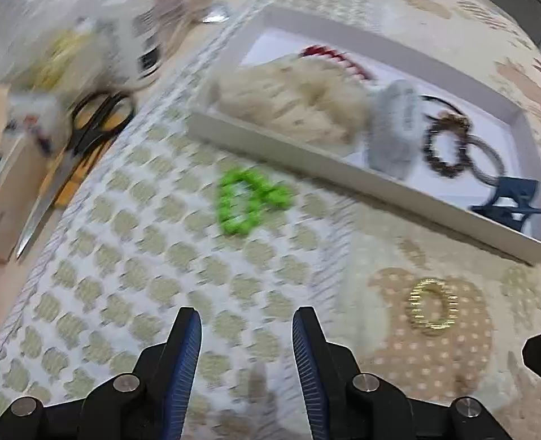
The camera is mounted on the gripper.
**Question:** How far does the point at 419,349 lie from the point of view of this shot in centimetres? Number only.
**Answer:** 20.7

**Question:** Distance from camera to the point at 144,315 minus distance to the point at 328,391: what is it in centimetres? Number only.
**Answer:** 11.7

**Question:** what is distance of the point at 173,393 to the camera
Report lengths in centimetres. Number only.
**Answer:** 7.6

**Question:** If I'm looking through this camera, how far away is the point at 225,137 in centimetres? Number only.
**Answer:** 25.3

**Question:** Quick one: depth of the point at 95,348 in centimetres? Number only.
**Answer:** 17.7

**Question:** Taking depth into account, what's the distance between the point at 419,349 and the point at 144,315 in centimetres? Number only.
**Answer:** 17.9

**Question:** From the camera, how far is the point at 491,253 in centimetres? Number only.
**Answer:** 25.5

